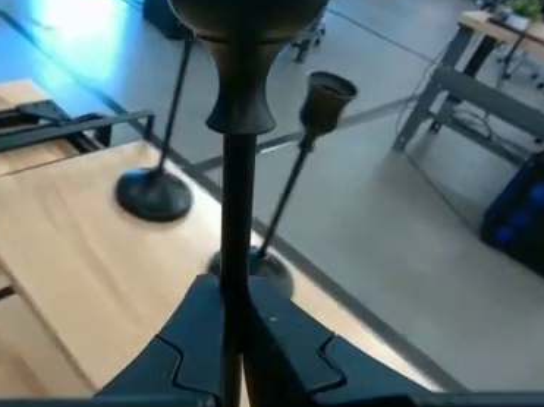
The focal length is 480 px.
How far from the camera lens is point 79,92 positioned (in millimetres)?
2480

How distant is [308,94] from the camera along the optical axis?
282 mm

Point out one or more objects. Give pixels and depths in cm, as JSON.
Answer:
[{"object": "candlestick", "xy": [241, 135], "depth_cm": 9.4}]

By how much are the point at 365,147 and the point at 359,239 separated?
3.110 ft

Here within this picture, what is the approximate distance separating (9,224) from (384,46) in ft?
15.986

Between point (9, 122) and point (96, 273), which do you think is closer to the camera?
point (96, 273)

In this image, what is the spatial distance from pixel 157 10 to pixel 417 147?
205.2 centimetres

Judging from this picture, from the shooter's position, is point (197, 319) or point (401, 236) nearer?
point (197, 319)

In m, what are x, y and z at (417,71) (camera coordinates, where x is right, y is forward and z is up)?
(1.244, 4.487, 1.161)

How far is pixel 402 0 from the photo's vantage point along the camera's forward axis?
568.7 centimetres

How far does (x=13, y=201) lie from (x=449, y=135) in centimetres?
355.4

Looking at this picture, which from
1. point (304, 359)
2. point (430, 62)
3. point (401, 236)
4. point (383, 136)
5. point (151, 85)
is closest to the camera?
point (304, 359)

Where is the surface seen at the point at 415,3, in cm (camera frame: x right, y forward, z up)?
(155.6, 568.6, 221.7)

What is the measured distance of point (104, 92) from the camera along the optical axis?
2.567 m

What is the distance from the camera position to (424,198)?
2.760 metres

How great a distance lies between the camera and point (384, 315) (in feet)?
6.292

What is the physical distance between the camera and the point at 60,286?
0.999 ft

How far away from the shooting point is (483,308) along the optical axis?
2.167 m
